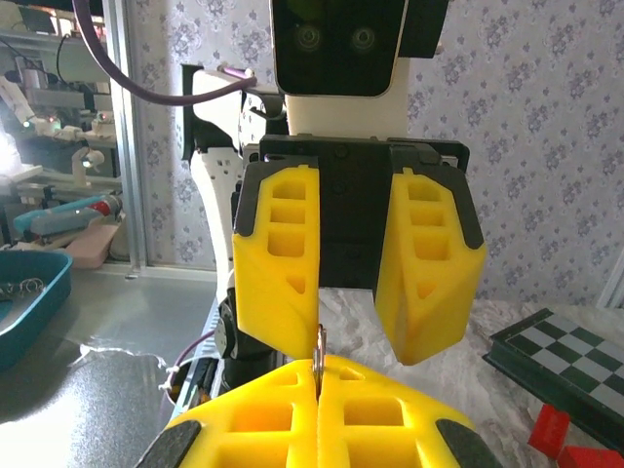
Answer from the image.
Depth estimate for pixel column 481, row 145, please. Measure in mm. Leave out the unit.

709

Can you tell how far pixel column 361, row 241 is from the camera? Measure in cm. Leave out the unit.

16

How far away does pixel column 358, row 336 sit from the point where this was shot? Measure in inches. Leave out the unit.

25

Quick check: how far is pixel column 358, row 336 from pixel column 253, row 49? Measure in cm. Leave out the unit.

51

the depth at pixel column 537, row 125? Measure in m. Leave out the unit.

0.70

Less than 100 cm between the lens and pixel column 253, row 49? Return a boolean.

True

